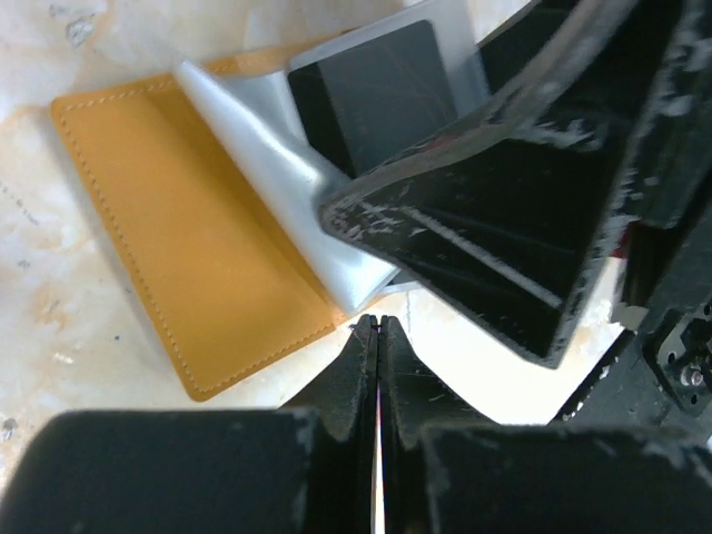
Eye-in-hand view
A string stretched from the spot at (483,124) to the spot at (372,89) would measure 8.0 centimeters.
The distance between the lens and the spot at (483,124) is 8.9 centimeters.
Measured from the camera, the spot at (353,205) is 13.3 centimeters away.
